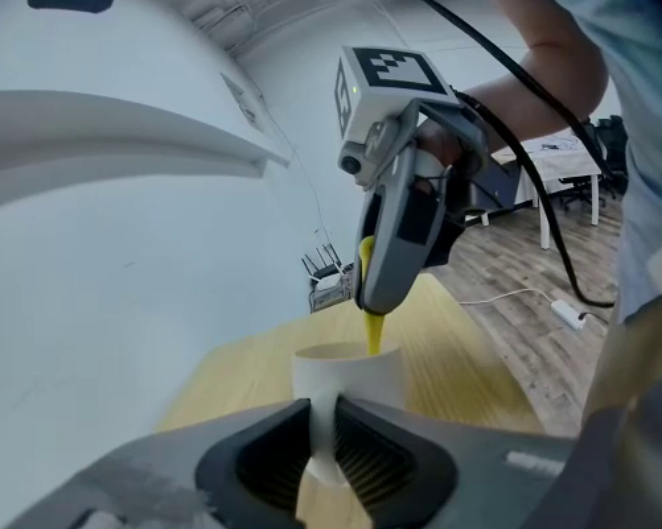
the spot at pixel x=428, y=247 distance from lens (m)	0.108
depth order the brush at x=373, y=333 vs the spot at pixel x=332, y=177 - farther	spot at pixel x=332, y=177
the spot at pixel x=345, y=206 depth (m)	2.198
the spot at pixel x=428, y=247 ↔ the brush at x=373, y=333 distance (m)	0.063
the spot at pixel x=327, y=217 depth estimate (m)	2.230
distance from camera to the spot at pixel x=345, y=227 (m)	2.271
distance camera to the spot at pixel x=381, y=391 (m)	0.105
